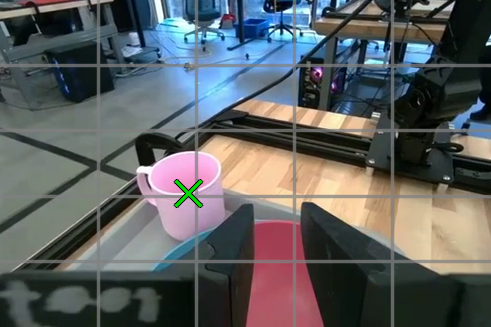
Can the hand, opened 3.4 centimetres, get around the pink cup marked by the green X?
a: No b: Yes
a
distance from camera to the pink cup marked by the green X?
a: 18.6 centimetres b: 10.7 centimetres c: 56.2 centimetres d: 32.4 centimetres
d
